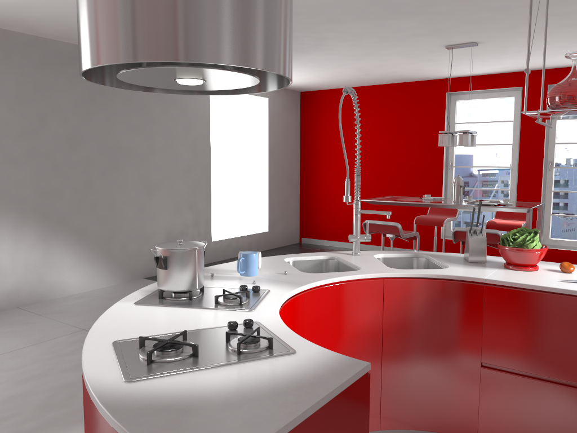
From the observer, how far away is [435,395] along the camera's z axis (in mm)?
2420

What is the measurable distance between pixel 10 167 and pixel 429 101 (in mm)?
5455

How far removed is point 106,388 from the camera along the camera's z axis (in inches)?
45.5

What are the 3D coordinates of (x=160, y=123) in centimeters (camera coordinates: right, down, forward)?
(-156, -113, 611)

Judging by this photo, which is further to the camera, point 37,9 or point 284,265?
point 37,9

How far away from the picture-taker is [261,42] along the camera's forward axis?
1.35m

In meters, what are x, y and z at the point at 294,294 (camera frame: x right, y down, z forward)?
(0.03, 0.32, 2.06)

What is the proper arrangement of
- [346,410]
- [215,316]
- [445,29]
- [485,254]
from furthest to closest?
[445,29] > [485,254] > [215,316] > [346,410]

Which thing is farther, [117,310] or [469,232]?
[469,232]

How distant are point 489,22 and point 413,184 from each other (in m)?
3.44

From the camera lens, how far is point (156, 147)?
19.9 ft

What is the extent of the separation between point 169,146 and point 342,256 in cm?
403

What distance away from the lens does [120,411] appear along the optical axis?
105 cm

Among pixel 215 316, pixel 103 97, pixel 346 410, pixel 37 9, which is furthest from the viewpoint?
pixel 103 97

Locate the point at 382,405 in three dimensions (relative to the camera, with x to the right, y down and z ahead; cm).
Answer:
(46, 92, 244)

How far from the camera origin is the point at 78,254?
17.4 ft

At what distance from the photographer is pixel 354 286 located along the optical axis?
7.64ft

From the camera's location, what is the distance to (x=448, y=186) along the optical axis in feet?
24.0

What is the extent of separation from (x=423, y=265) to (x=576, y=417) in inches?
41.0

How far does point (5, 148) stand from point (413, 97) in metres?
5.38

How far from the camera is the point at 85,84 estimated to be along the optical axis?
5.25 metres

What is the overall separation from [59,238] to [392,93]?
5083mm

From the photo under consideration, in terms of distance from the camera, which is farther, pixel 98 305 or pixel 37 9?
pixel 98 305
